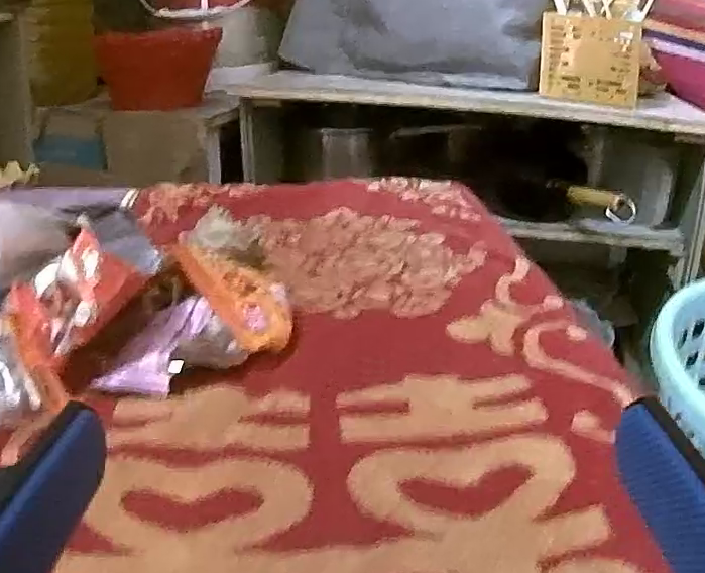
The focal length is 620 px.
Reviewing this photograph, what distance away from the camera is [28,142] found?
3.014ft

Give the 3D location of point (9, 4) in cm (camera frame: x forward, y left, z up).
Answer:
(80.5, 55.3, 43.4)

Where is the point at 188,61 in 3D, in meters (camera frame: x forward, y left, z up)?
(0.932, 0.268, 0.360)

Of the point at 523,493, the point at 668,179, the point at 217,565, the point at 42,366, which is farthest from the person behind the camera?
the point at 668,179

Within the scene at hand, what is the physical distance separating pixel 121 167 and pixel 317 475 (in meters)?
0.78

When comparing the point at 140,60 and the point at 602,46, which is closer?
the point at 602,46

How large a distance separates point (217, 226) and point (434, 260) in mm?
163

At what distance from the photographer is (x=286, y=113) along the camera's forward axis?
3.462 feet

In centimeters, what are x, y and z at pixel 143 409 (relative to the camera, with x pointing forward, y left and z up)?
(29.9, 10.5, -6.4)

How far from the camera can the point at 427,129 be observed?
105.5cm

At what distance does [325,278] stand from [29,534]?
0.37 meters

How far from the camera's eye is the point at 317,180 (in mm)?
1070

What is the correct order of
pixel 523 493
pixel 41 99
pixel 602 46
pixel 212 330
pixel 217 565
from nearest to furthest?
pixel 217 565, pixel 523 493, pixel 212 330, pixel 602 46, pixel 41 99

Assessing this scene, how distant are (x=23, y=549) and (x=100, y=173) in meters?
0.94

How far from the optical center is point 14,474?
0.08 m

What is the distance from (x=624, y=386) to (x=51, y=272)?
1.045 ft

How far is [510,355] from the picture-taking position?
34.8cm

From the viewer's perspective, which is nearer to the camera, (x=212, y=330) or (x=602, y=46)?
(x=212, y=330)

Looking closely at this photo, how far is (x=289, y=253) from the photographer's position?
1.595ft

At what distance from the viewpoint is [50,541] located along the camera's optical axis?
87 mm

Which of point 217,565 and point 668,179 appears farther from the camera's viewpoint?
point 668,179

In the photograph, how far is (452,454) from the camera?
10.78 inches

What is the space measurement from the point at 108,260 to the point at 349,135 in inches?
31.24
